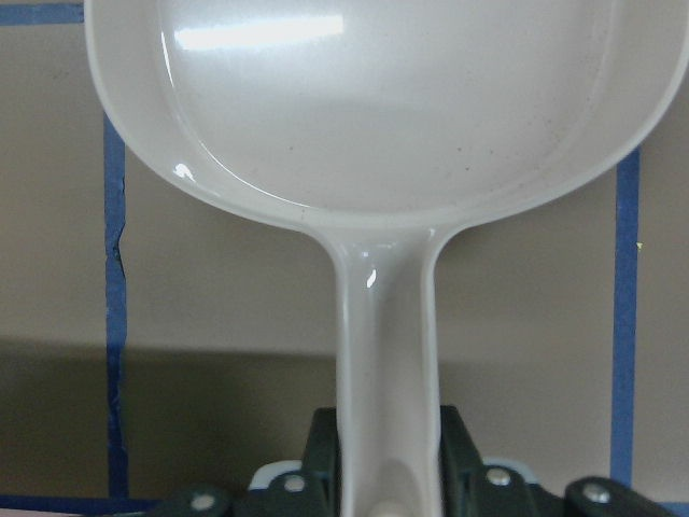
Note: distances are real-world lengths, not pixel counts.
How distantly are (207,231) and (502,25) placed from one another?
0.535ft

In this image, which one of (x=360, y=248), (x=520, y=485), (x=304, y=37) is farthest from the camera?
(x=304, y=37)

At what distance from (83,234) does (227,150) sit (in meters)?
0.08

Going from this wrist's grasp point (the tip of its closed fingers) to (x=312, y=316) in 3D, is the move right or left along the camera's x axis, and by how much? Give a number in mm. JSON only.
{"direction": "left", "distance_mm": 28}

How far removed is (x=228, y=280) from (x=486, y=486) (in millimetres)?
160

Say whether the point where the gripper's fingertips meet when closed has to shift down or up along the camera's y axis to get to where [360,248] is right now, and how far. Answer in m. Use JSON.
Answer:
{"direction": "up", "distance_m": 0.061}

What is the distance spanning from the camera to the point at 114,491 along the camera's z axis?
9.62 inches

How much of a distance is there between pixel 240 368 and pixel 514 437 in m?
0.13

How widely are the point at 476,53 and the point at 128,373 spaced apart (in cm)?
22.1

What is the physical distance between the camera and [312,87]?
8.84 inches

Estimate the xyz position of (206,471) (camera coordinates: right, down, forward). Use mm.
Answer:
(-68, 103, 242)

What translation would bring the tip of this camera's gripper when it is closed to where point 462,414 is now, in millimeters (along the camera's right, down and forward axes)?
(43, 16, 76)

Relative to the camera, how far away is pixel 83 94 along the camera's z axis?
0.24m

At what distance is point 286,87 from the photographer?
22.5 centimetres

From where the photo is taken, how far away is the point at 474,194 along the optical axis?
215mm

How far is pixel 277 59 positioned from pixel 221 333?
129mm

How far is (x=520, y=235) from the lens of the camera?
232 millimetres

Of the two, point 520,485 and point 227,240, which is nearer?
point 520,485

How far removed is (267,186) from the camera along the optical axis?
218 mm

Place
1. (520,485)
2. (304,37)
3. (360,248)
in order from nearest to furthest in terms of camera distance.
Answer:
(520,485)
(360,248)
(304,37)

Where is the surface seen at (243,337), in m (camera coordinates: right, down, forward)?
(-0.049, 0.038, 0.240)

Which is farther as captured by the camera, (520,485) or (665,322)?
(665,322)

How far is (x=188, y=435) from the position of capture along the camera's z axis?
24.2 cm

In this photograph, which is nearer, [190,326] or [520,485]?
[520,485]

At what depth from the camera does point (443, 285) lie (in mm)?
235

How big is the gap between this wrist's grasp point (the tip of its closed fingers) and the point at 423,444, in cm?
2.0

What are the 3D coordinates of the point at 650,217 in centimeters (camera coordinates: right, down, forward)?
(14.0, -1.9, 22.9)
